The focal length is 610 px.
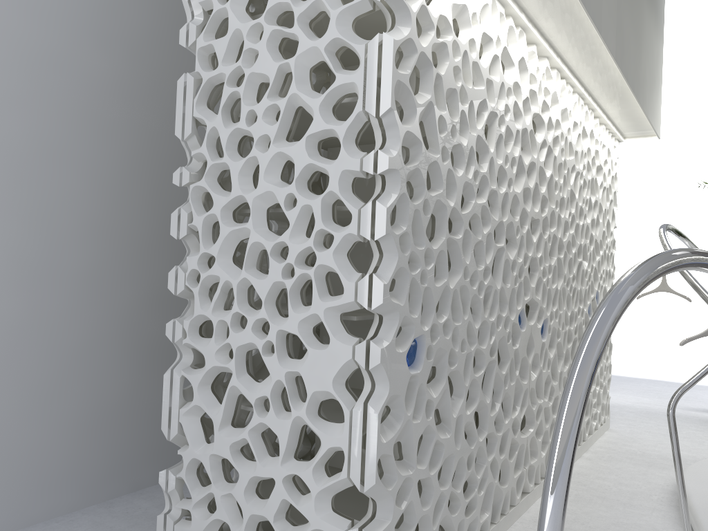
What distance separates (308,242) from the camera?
2.64 m

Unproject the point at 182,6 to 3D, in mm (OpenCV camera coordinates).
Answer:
(-1239, -1867, 4422)

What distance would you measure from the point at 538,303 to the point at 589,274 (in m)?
1.61

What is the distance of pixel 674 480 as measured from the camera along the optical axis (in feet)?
16.1

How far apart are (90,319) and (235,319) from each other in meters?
1.49

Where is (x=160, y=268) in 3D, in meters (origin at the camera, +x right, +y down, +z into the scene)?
(-1.37, 0.02, 4.32)

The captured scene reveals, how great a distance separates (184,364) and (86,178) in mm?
1509

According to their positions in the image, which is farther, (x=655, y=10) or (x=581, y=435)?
(x=655, y=10)

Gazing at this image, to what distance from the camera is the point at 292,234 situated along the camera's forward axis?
2696 millimetres

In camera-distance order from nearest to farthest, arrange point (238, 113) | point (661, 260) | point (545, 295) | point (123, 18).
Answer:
point (661, 260)
point (238, 113)
point (123, 18)
point (545, 295)

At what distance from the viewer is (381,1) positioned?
2565 millimetres

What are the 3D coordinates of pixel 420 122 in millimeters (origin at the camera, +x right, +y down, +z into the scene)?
(309, -672, 2871)

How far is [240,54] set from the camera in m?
3.06

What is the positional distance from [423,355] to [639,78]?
3.80m

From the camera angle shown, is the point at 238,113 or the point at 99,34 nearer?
the point at 238,113

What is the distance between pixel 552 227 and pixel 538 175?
58 cm

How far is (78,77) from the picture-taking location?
12.3 feet

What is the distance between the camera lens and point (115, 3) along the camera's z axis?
3.96 meters

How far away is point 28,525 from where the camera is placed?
3.57 metres

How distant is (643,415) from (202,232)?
636cm

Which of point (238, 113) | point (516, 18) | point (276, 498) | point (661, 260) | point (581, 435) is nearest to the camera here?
point (661, 260)

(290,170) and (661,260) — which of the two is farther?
(290,170)

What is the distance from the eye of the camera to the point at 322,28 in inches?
123
